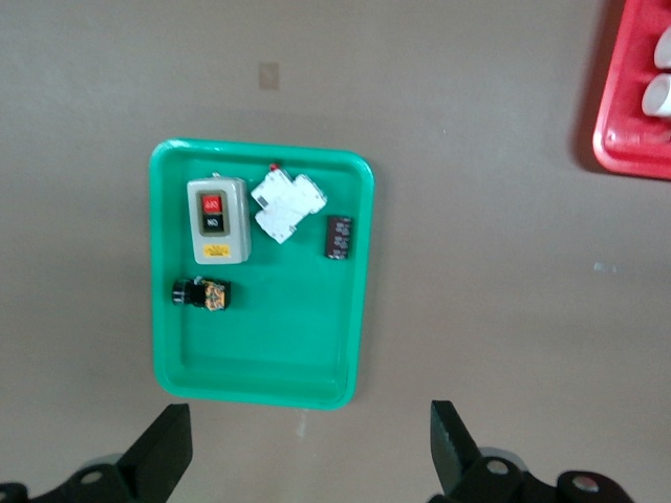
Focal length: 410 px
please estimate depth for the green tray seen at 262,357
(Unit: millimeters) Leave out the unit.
553

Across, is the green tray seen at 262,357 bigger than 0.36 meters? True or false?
False.

